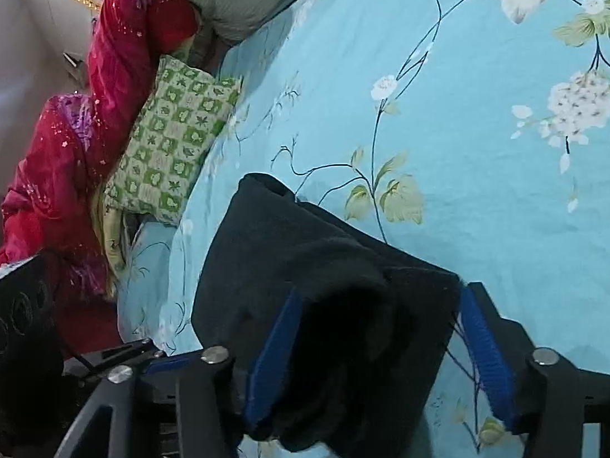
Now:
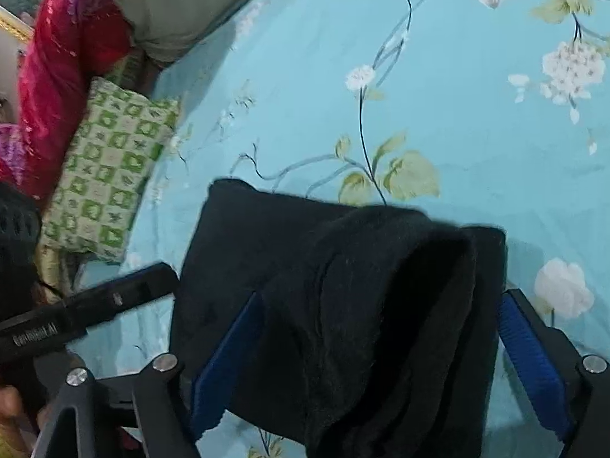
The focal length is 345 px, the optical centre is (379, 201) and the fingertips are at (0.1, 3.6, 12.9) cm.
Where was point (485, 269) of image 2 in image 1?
[419, 308]
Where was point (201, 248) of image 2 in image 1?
[222, 241]
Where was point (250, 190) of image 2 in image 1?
[271, 190]
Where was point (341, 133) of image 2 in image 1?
[358, 143]
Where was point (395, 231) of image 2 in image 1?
[328, 274]
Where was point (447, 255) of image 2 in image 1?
[368, 301]
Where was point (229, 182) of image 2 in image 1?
[255, 178]
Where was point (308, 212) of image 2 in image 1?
[297, 228]
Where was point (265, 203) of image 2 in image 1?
[274, 209]
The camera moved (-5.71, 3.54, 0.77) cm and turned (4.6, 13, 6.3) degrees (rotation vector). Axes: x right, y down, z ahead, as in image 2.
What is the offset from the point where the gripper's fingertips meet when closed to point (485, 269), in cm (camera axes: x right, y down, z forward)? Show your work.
In image 1: (419, 308)
Lens distortion: small
With the camera's turn undone = (419, 308) rotated by (-4.6, -13, -6.3) degrees = (354, 338)
Parallax in x = 354 - 485 = -131 px
Pixels from centre = 354 - 379 = -25 px
Depth = (focal length * move right - pixels from centre * move ahead) / parallax = (345 * (-5.71) - (-25) * 0.77) / (-131) = (-1969.95 - (-19.25)) / (-131) = -1950.7 / (-131) = 14.9 cm
Right of the camera ~ 4.8 cm
Down from the camera ~ 3.1 cm
From the fingertips = (right, down, depth) - fingertips = (4.8, 3.1, 14.9) - (0.1, 3.6, 12.9) = (4.7, -0.5, 2.0) cm
Is that point where the fingertips would close? no
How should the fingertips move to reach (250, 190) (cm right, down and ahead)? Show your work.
In image 1: (271, 190)
Lens distortion: small
With the camera's turn undone = (271, 190) rotated by (-4.6, -13, -6.3) degrees = (177, 236)
Parallax in x = 177 - 250 = -73 px
Pixels from centre = 177 - 379 = -202 px
Depth = (focal length * move right - pixels from centre * move ahead) / parallax = (345 * (-5.71) - (-202) * 0.77) / (-73) = (-1969.95 - (-155.54)) / (-73) = -1814.41 / (-73) = 24.9 cm
Right of the camera ~ -9.7 cm
Down from the camera ~ -0.9 cm
From the fingertips = (right, down, depth) - fingertips = (-9.7, -0.9, 24.9) - (0.1, 3.6, 12.9) = (-9.8, -4.5, 12.0) cm
Is that point where the fingertips would close? no
